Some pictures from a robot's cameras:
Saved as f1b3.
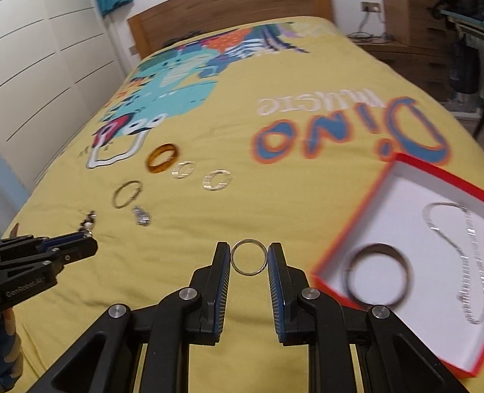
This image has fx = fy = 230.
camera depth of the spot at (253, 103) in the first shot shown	52.0 centimetres
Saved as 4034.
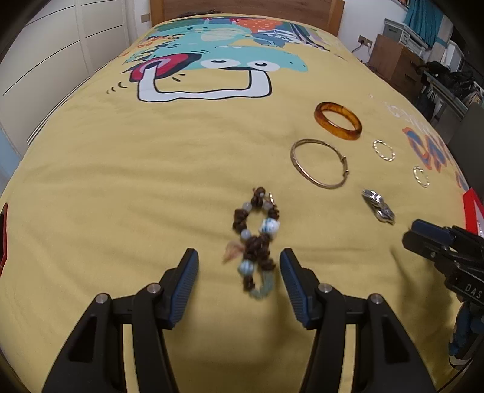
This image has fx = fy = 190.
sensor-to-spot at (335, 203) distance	16.0 centimetres
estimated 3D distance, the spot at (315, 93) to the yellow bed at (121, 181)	31.5 centimetres
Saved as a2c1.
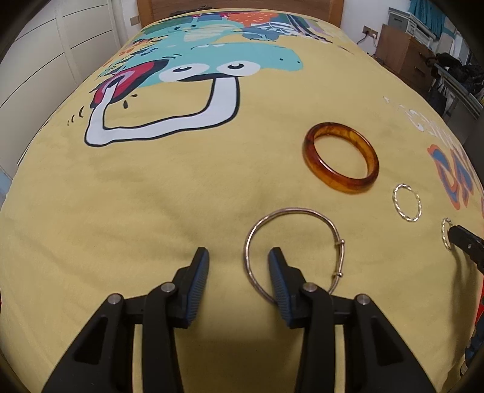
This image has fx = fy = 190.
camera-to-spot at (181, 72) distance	23.6 centimetres
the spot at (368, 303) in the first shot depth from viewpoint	18.6 centimetres
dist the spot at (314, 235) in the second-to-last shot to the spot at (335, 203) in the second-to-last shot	4.2 centimetres
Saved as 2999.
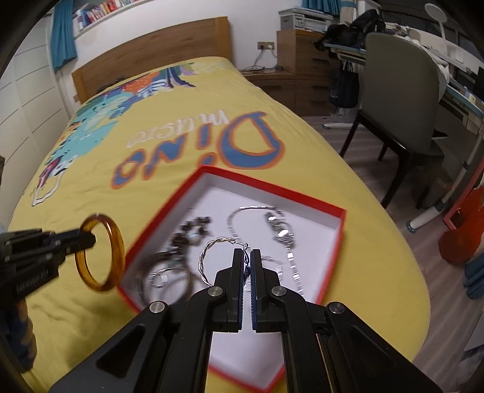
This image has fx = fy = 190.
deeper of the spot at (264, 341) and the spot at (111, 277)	the spot at (264, 341)
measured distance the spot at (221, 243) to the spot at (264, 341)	12.5 centimetres
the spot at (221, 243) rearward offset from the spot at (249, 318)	5.8 centimetres
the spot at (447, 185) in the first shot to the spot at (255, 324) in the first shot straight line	28.6 centimetres
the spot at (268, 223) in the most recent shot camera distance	23.2 centimetres
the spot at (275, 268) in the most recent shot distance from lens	19.6 centimetres
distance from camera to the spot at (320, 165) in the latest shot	31.3 centimetres
